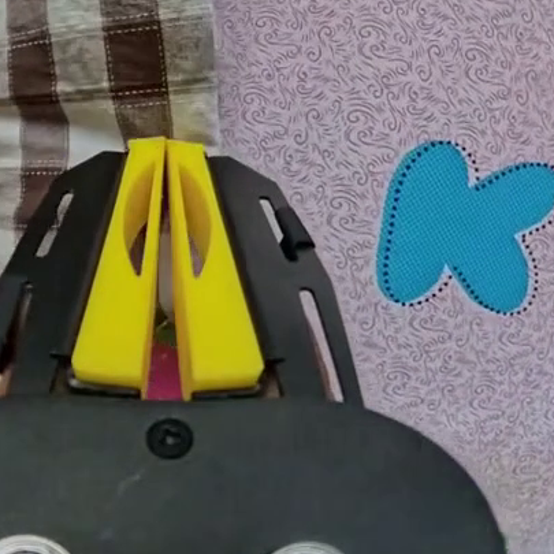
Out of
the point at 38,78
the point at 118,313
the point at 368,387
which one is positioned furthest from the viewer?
the point at 368,387

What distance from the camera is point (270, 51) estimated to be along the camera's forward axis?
15.6cm

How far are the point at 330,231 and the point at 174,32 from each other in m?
0.108

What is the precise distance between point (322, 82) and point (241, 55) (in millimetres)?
41

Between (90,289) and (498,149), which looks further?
(498,149)

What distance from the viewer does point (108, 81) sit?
12.8 cm

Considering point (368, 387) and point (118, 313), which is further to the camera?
point (368, 387)

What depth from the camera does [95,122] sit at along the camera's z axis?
14.1cm

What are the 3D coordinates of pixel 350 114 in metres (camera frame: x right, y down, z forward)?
(0.035, -0.067, 0.158)

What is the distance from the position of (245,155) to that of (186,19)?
0.071 metres

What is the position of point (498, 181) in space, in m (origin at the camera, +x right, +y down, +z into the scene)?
(0.103, -0.034, 0.163)

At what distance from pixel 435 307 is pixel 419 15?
5.13 inches

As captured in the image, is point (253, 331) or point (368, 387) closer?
point (253, 331)

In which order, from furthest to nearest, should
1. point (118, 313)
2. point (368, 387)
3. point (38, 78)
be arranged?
point (368, 387) > point (38, 78) > point (118, 313)

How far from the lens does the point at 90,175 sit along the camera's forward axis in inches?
3.46

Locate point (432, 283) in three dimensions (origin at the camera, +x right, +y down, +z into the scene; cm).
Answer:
(7.2, 0.7, 18.0)

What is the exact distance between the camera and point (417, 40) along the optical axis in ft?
0.473

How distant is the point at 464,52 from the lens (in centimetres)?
14.5

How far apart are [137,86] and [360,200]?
108 millimetres

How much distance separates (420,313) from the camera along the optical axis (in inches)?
7.29

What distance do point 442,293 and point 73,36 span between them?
203 mm

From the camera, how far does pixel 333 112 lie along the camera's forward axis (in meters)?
0.159

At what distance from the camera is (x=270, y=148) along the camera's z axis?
17.0 cm
